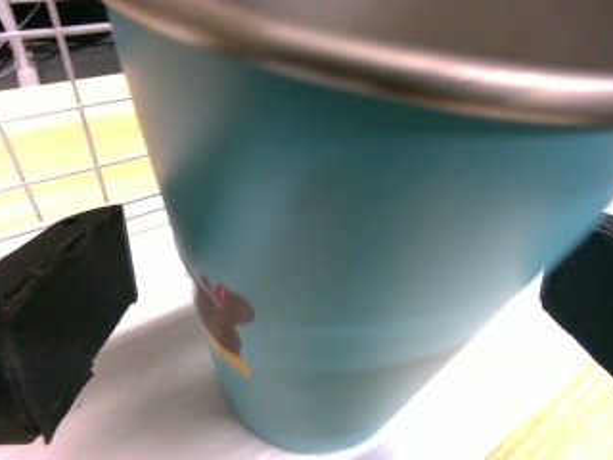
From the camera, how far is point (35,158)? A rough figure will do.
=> Relative to the camera, point (35,158) sits at a depth of 22 centimetres.
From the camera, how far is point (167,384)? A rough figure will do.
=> Relative to the camera, point (167,384) sits at a depth of 12 centimetres.
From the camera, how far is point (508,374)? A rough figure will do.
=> Relative to the camera, point (508,374) sits at a depth of 14 centimetres.
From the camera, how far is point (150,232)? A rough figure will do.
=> Relative to the camera, point (150,232) sits at a depth of 17 centimetres.
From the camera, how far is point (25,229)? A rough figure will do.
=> Relative to the camera, point (25,229) sits at a depth of 17 centimetres.
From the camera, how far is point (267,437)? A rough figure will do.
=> Relative to the camera, point (267,437) sits at a depth of 11 centimetres.
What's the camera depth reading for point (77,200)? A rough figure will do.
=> The estimated depth of point (77,200) from the camera is 20 centimetres.
